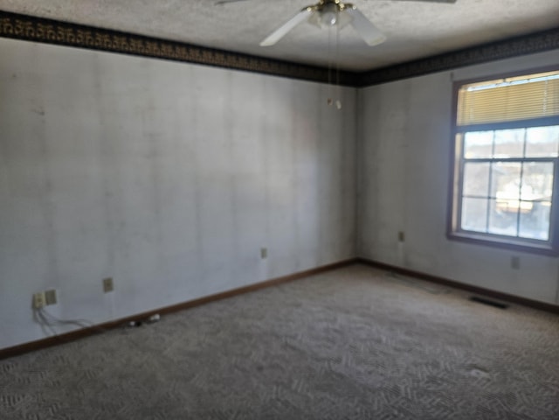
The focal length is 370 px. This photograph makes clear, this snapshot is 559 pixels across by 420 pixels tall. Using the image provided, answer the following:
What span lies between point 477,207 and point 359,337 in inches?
83.2

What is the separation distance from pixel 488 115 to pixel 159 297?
12.5 ft

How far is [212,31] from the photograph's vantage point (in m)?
3.26

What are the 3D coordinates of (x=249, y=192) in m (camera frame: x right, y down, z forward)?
(-0.34, -0.20, 4.17)

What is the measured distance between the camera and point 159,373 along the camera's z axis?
103 inches

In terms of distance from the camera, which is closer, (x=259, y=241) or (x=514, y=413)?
(x=514, y=413)

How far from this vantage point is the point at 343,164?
16.7 ft

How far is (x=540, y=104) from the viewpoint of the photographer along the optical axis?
136 inches

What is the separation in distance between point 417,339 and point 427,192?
2013 millimetres

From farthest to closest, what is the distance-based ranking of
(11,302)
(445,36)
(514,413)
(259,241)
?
1. (259,241)
2. (445,36)
3. (11,302)
4. (514,413)

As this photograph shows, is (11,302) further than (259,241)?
No

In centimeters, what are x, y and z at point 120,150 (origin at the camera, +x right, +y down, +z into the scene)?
(-142, -52, 329)

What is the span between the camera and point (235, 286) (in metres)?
4.13

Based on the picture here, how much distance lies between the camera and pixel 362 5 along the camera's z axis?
2.68m

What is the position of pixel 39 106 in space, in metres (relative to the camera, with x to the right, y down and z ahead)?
(-1.87, -0.81, 2.90)

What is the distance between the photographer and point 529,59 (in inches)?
137

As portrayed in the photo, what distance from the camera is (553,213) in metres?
3.45

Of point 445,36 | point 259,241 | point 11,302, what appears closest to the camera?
point 11,302

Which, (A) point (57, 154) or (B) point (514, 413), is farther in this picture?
(A) point (57, 154)

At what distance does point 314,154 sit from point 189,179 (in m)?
1.74

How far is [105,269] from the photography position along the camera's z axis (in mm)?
3283

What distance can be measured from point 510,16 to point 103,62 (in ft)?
11.0

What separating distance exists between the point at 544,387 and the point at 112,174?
3596 mm
